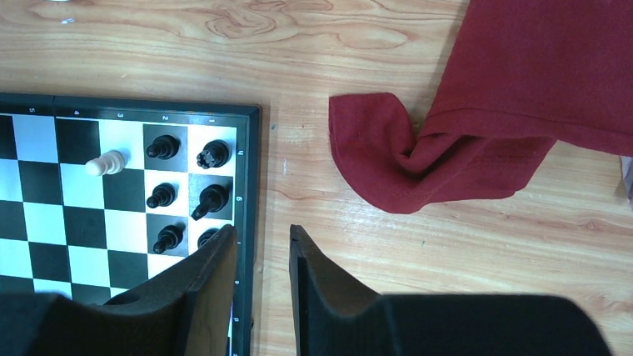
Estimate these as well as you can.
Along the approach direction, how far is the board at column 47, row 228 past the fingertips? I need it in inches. Roughly 2.6 inches.
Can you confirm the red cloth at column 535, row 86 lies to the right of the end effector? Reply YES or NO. YES.
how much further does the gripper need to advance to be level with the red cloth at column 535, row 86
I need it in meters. Roughly 0.071 meters.
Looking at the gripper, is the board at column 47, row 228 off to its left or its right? Left.
